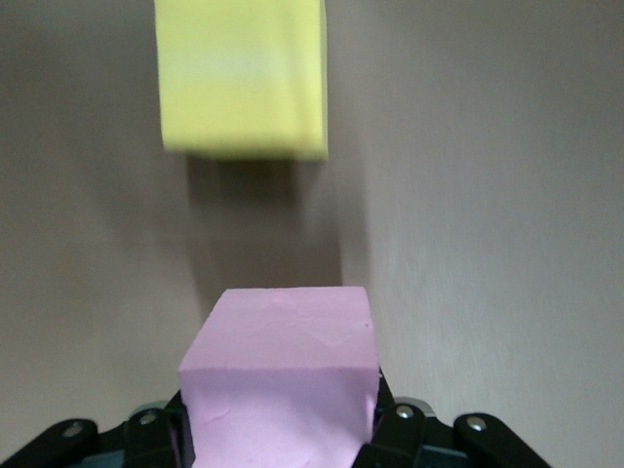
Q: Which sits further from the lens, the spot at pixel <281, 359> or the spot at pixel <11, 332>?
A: spot at pixel <11, 332>
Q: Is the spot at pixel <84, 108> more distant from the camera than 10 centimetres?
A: yes
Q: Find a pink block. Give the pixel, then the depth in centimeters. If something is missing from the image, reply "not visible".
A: <280, 375>, 11.2 centimetres
